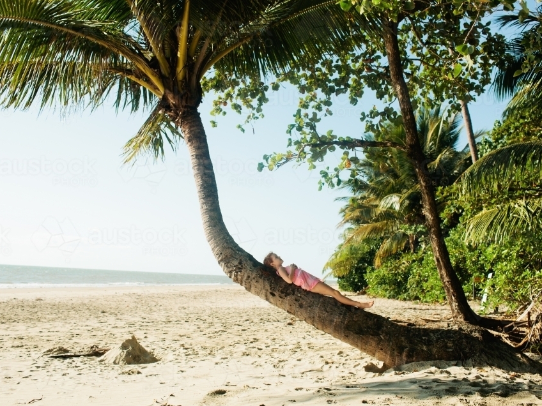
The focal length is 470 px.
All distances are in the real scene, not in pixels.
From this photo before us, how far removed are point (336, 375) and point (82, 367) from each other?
2.93 meters

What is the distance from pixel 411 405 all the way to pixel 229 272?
7.03ft

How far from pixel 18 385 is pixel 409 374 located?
12.2 feet

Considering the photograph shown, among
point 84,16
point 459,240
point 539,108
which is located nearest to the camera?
point 84,16

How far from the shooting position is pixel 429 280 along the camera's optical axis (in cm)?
1501

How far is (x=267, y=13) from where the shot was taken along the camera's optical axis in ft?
18.5

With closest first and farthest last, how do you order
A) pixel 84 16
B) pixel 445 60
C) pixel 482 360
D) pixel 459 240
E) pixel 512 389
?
pixel 512 389, pixel 482 360, pixel 84 16, pixel 445 60, pixel 459 240

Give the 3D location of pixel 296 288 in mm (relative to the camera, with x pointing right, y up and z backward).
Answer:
(251, -850, -4613)

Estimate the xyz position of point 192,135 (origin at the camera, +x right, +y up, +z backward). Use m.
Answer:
(-0.89, 0.77, -5.30)

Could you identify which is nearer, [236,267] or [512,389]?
[512,389]

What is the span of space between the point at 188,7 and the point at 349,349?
15.0 feet

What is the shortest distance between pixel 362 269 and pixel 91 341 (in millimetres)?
16857

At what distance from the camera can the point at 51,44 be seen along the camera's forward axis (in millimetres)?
5217

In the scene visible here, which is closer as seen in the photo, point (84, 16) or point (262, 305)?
point (84, 16)

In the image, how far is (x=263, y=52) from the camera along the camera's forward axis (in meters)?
5.96

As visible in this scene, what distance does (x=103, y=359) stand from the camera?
18.9 feet

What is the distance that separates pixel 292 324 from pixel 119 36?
253 inches

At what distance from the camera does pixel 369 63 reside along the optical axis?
772cm

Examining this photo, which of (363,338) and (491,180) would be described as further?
(491,180)

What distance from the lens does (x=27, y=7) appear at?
481 cm

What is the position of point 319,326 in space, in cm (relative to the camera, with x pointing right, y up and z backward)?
(47, -120, -454)

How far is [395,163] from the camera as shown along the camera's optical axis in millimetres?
18755

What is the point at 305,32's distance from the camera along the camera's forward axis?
19.0ft
